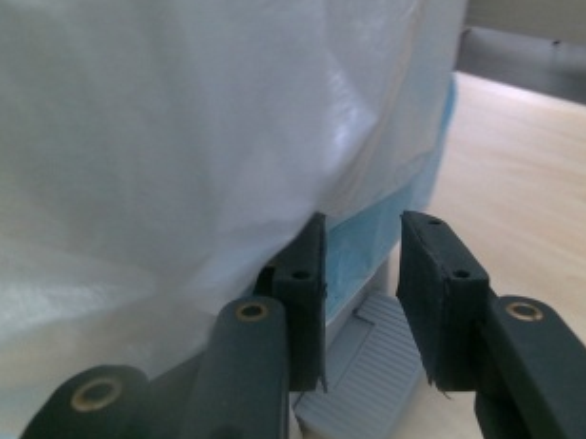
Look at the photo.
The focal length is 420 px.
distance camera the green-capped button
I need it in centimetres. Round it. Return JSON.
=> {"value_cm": null}
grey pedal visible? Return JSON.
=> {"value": true}
